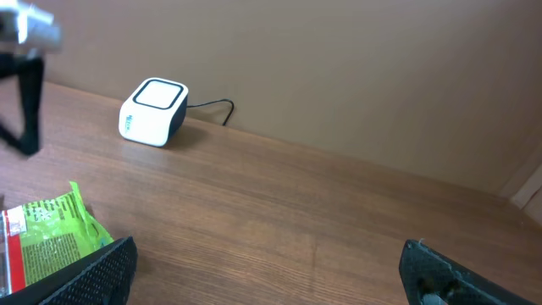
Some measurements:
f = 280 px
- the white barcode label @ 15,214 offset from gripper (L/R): Left: 0.255 meters.
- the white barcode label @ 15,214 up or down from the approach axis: Down.
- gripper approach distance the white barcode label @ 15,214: 0.149 meters.
